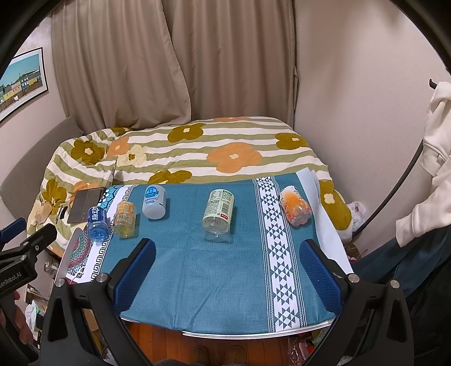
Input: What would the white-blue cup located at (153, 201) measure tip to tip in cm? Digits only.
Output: 9.1
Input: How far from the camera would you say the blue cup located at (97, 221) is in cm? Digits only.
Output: 35.5
